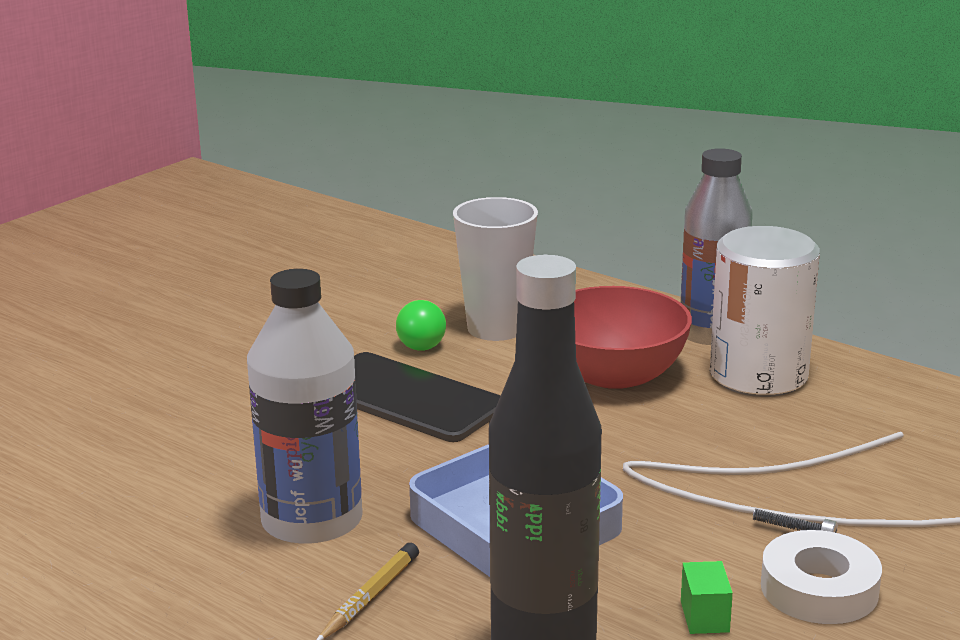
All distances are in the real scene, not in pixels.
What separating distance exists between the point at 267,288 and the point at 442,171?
281.2 centimetres

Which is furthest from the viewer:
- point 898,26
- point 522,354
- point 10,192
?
point 898,26

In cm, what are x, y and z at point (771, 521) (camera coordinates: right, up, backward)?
(18.4, -12.7, -95.3)

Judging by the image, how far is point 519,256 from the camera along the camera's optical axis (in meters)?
1.177

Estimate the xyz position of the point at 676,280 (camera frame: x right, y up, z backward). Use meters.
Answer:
(0.444, 0.089, -3.413)

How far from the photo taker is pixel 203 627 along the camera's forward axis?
0.873 metres

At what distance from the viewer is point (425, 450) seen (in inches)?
41.46

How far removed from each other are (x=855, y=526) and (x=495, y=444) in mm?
295

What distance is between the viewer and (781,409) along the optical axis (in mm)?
1100

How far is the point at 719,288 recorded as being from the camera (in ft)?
3.625

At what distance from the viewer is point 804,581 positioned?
87.4 centimetres

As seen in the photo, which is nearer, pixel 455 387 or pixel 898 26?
pixel 455 387

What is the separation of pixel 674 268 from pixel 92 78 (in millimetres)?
2151

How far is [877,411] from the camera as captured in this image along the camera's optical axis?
109.6 cm

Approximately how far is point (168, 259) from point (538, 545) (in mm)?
677

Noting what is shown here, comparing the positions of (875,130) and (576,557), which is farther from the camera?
(875,130)

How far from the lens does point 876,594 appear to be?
87.8 cm
